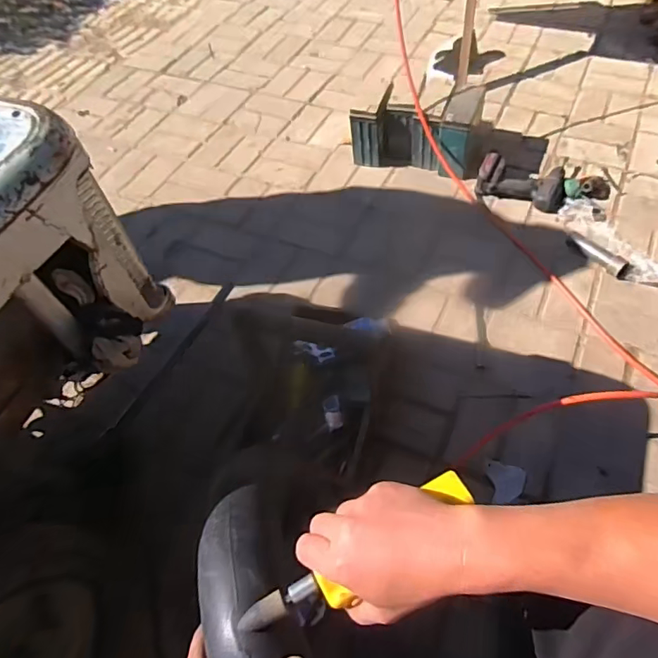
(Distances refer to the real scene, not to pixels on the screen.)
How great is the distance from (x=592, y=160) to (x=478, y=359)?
0.743 metres

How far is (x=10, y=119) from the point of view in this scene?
514mm

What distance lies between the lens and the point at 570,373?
993 millimetres

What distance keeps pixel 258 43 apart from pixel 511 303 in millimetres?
1430

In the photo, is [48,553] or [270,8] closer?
[48,553]

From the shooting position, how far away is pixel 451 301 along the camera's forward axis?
112.3cm

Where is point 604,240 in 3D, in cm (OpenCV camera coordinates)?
(67.1, -21.4, 117.6)

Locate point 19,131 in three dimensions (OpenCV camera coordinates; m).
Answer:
(-0.287, -0.184, 0.500)

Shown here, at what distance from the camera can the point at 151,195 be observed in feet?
4.824

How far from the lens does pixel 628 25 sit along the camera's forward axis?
5.524 ft

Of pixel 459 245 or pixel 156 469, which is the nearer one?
pixel 156 469

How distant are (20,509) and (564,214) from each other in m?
1.238

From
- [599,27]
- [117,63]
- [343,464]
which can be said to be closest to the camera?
[343,464]

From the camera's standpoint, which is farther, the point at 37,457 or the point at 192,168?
the point at 192,168

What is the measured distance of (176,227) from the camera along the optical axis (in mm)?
1347

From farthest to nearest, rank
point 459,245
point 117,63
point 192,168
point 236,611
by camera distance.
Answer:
point 117,63 → point 192,168 → point 459,245 → point 236,611

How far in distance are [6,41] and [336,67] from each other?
1369mm

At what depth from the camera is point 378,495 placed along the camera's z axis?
0.376 m

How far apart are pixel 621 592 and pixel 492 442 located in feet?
2.060

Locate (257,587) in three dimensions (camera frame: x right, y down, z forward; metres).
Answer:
(-0.057, 0.209, 0.408)

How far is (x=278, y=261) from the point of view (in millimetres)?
1250

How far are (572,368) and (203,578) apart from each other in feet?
2.746

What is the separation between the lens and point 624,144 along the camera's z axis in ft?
4.480
